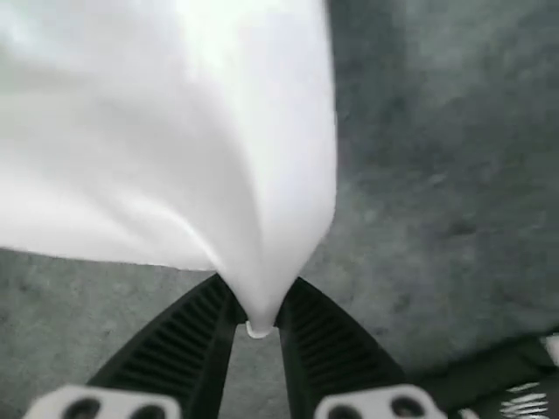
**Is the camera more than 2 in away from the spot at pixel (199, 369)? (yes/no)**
yes

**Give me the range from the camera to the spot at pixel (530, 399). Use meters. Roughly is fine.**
0.20

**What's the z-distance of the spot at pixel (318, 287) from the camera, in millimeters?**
207

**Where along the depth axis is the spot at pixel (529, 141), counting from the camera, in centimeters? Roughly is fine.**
17

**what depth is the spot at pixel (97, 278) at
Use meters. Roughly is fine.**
0.21

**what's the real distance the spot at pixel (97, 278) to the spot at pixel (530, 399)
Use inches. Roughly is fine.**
9

